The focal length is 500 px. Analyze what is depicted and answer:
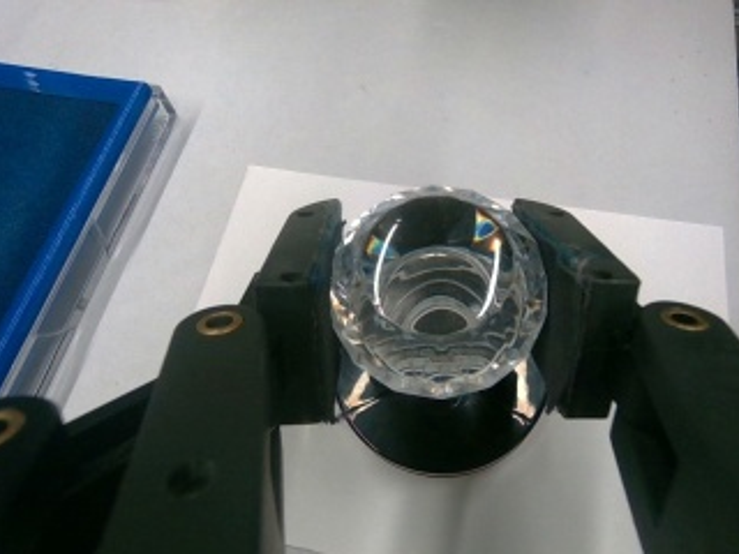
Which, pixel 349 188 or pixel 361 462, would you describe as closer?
pixel 361 462

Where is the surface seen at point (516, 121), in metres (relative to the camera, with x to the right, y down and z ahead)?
(0.049, -0.052, 0.163)

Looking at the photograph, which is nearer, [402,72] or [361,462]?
[361,462]

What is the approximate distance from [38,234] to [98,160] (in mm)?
27

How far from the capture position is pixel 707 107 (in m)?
0.158

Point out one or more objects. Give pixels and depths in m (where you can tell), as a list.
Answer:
- small white paper sheet (259, 218): 0.160 m
- clear faceted crystal ball (437, 301)

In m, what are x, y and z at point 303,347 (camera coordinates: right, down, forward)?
(-0.011, 0.012, 0.084)

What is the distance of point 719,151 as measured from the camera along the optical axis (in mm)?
151

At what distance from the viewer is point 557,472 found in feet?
0.399

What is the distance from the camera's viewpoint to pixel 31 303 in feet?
0.454

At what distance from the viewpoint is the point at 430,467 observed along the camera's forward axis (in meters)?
0.098

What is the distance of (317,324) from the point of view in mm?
83

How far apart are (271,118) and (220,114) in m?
0.019

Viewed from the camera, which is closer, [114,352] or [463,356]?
[463,356]

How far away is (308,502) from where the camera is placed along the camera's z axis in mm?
126

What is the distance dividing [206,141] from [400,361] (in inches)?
4.72

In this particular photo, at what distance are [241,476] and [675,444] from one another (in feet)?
0.172

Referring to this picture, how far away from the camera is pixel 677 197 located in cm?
14.6
